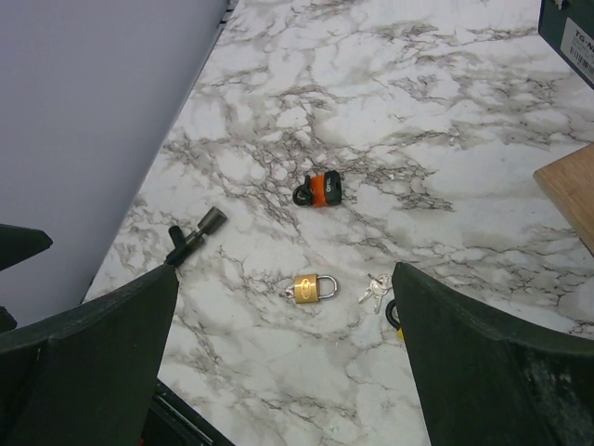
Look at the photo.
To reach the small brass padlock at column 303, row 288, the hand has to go right.
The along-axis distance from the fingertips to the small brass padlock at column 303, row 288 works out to 0.16 m.
